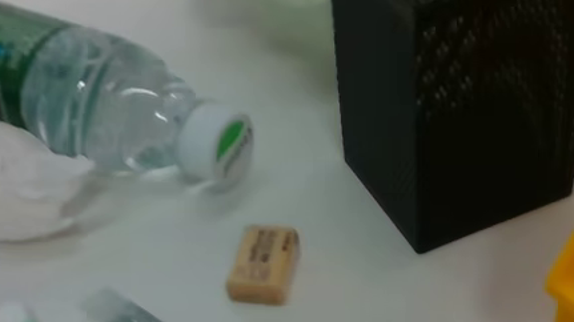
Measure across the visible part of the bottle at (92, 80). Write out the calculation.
True size ≈ 5.5 cm
Opposite edges: (65, 153), (110, 35)
Size in the image = √((110 - 65)² + (153 - 35)²) = 126 px
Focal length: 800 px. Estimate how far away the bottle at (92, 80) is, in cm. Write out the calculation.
Depth = focal length · true size / size in the image = 800 · 5.5 / 126 = 34.9 cm
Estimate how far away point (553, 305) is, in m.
0.30
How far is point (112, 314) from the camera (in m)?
0.32
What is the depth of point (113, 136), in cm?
34.5
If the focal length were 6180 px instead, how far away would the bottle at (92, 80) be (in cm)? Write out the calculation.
Depth = focal length · true size / size in the image = 6180 · 5.5 / 126 = 269.8 cm
